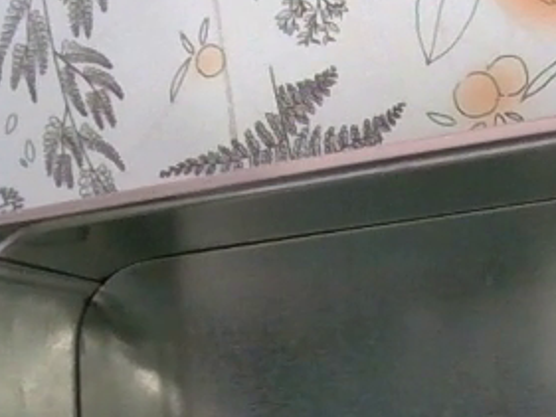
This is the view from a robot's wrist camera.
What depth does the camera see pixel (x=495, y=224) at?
0.179 m
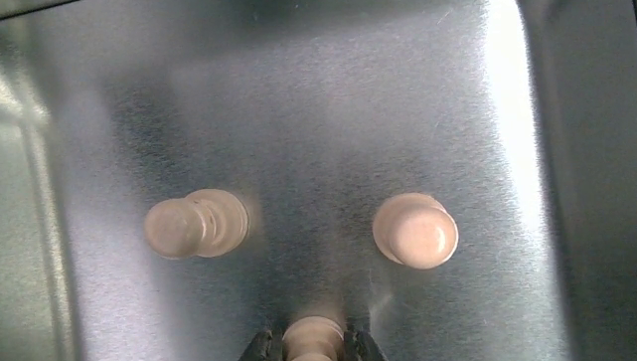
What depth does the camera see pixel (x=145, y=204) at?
0.108 m
